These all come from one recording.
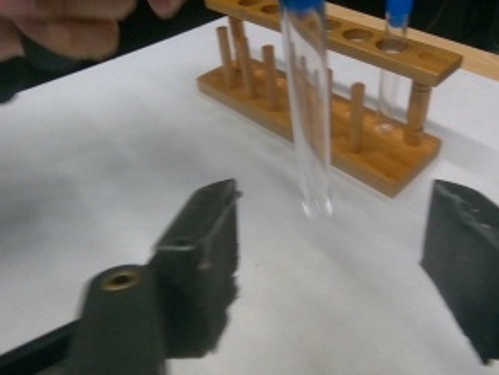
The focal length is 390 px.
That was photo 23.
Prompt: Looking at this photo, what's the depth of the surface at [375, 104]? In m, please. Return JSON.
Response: {"answer_m": 0.363}

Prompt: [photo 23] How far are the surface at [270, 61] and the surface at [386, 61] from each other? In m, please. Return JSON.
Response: {"answer_m": 0.097}

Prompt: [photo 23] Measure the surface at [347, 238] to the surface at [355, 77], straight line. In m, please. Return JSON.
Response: {"answer_m": 0.219}

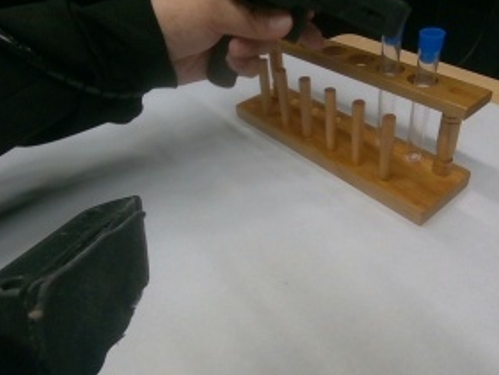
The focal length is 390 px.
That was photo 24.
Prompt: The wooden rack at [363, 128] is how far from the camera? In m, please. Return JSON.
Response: {"answer_m": 0.298}

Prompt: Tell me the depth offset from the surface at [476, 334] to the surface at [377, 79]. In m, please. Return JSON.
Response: {"answer_m": 0.080}

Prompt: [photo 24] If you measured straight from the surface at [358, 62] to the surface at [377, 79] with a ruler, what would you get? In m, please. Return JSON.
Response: {"answer_m": 0.041}

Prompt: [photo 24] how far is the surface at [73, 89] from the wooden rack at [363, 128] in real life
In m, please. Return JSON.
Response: {"answer_m": 0.219}

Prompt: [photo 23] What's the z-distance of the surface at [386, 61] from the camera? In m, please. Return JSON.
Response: {"answer_m": 0.252}

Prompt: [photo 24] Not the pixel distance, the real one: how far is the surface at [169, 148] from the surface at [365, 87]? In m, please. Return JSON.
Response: {"answer_m": 0.238}

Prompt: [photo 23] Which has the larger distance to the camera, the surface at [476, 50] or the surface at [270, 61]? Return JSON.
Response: {"answer": "surface at [476, 50]"}

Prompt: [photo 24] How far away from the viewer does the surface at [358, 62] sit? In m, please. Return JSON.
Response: {"answer_m": 0.321}

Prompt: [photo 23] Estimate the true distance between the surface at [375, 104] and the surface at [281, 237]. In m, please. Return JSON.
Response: {"answer_m": 0.183}

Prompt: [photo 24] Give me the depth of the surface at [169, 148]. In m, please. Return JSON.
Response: {"answer_m": 0.407}

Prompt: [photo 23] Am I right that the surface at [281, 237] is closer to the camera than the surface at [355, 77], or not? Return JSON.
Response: {"answer": true}

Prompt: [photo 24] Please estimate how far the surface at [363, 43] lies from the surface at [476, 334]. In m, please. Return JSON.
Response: {"answer_m": 0.529}

